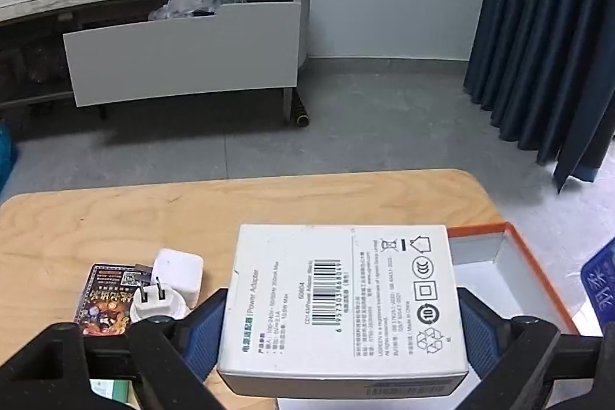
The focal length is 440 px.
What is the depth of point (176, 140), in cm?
123.0
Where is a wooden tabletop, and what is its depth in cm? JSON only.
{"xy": [51, 231], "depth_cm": 38.9}
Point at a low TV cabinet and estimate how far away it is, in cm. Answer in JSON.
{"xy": [181, 54], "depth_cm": 99.2}
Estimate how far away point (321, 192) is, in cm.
47.9
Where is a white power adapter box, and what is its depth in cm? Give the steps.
Pixel: (345, 301)
Edges: (225, 313), (460, 313)
Apparent size = 460 - 225 = 235 px
Actual size: about 7.3 cm
Distance from the camera = focal length * actual size / apparent size = 440 * 7.3 / 235 = 13.7 cm
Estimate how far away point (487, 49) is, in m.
1.472
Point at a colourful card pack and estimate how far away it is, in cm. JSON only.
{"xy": [107, 301], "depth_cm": 31.2}
